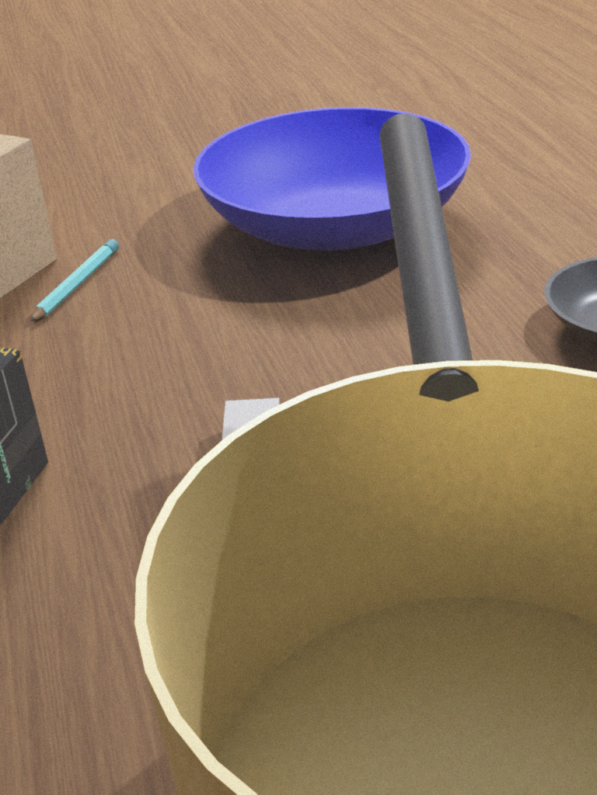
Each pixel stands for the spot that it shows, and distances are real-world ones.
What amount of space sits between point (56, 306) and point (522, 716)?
400 millimetres

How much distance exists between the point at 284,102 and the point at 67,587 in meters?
0.590

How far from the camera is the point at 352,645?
1.395 feet

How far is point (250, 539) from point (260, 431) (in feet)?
0.138

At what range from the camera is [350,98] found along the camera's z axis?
3.081 feet

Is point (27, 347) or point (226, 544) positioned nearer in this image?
point (226, 544)

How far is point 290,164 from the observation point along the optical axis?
2.582ft

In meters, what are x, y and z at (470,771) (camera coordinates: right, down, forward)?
(0.059, 0.129, 0.375)

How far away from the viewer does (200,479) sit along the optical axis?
34.4 cm

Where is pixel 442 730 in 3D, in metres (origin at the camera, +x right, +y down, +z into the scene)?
(0.052, 0.119, 0.389)

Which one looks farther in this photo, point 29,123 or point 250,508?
point 29,123

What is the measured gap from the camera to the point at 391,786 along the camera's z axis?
37.2 centimetres

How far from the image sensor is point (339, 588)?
42.4 centimetres

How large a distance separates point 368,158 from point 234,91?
239 mm

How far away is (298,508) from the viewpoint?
0.392 m

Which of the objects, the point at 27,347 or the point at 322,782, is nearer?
the point at 322,782

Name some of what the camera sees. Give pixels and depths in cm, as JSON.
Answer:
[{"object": "pencil", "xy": [75, 279], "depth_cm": 68.5}]

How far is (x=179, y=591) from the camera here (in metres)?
0.340
